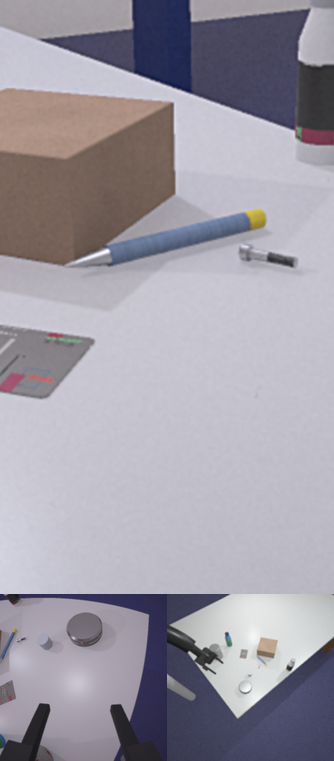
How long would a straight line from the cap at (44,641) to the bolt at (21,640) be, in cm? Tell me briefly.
About 10.7 centimetres.
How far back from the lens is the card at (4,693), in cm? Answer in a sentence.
It's about 28.1 centimetres away.
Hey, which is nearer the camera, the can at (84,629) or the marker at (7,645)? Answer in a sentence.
Pretty sure it's the can.
